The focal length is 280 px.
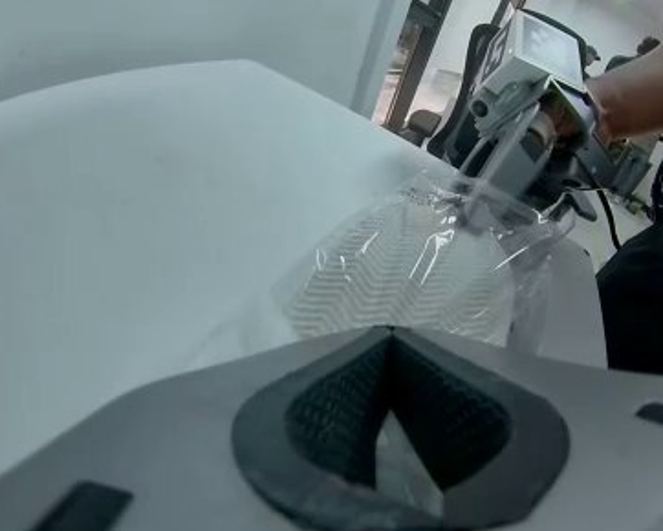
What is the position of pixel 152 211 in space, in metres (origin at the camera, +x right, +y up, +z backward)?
(-0.113, 0.029, -0.163)

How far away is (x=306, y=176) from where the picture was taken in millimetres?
219

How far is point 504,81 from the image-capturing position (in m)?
0.159

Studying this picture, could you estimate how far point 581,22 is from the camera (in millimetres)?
1882

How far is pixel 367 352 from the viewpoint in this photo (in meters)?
0.098

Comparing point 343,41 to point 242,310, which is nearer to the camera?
point 242,310

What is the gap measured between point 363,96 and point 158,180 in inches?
31.44

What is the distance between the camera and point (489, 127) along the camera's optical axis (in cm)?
19.7

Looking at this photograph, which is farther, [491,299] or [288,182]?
[288,182]

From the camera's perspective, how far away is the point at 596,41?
1.898 meters

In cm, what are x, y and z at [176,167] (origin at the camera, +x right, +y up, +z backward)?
(-11.9, 6.8, -19.3)

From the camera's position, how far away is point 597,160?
0.151 m

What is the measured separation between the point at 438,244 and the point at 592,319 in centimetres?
15.4

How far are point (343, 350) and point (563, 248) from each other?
26.4 centimetres

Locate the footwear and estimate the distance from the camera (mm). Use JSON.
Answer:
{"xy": [413, 268], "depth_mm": 152}

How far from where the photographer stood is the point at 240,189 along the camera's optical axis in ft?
0.632

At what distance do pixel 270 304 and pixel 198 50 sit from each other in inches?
19.77

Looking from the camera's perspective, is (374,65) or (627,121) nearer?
(627,121)
